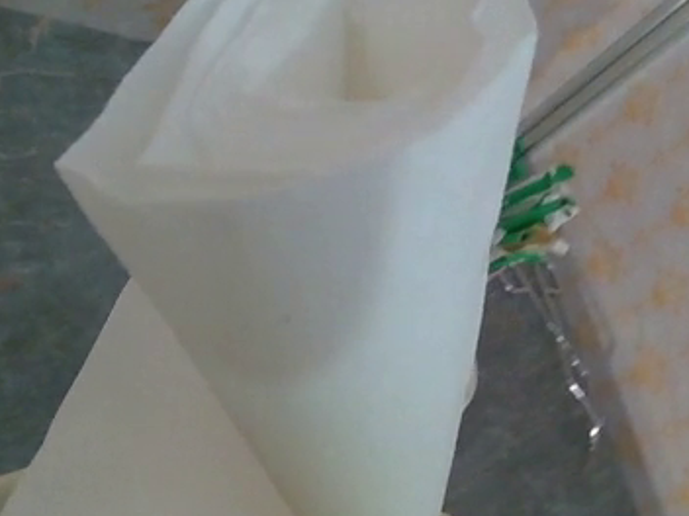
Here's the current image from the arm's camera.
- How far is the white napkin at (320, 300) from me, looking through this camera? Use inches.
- approximately 2.4 inches
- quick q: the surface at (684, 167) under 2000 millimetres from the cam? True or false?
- true
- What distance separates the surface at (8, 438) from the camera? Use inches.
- approximately 19.3 inches
